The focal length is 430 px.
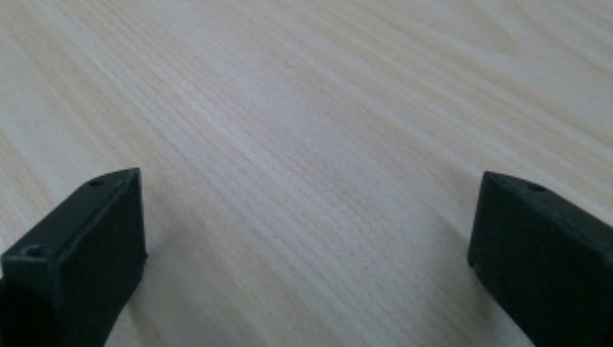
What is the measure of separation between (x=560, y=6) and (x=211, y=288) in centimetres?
14.8

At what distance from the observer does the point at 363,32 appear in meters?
0.14

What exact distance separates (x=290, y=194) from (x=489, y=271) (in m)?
0.05

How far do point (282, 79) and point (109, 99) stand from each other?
5.2cm

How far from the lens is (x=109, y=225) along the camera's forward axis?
0.231 ft

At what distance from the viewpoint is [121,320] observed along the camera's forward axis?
0.306 ft

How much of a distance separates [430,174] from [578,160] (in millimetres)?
42

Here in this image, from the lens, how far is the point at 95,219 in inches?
2.63

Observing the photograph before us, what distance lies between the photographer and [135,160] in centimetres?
11.2

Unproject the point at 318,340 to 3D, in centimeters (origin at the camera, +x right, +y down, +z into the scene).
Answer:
(0.2, 3.7, 9.6)

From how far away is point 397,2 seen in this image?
0.15 metres

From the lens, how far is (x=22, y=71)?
0.402 ft

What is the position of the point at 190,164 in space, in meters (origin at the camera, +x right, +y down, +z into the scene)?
(-0.031, -0.002, 0.113)

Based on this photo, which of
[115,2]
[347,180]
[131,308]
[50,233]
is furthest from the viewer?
[115,2]

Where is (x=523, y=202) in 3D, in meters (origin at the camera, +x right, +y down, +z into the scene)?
(0.038, 0.005, 0.079)

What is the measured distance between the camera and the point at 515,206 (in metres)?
0.08

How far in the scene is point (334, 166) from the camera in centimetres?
11.6

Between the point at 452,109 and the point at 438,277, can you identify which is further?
the point at 452,109

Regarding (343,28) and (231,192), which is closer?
(231,192)

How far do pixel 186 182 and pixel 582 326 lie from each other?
0.09 metres

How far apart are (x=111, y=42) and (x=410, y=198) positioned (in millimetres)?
103

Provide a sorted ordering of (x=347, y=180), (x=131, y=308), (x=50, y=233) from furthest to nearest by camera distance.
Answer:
1. (x=347, y=180)
2. (x=131, y=308)
3. (x=50, y=233)

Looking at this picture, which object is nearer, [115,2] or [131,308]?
[131,308]
